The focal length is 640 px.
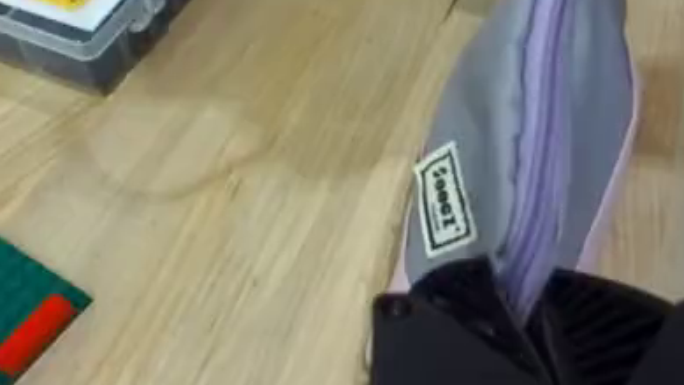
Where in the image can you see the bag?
[542, 87]

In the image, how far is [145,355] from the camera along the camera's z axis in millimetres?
252

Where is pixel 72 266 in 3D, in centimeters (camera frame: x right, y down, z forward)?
(-11.4, 3.1, 27.4)

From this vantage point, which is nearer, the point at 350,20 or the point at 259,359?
the point at 259,359

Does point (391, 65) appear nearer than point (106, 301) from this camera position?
No

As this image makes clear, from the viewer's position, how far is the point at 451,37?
0.362 metres

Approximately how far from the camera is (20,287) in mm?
264

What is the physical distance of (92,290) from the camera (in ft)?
0.878

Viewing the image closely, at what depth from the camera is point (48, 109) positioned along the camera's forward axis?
0.324m

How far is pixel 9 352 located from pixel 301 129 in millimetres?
160

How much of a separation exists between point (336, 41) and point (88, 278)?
0.594 ft

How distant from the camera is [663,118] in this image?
0.333 metres

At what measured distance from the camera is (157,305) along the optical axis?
26.5 centimetres

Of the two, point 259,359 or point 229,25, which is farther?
point 229,25

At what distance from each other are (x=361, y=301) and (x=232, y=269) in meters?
0.057

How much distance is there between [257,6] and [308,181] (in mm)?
128

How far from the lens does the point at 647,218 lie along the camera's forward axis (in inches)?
11.70

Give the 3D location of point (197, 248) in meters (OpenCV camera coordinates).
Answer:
(-0.063, 0.025, 0.281)
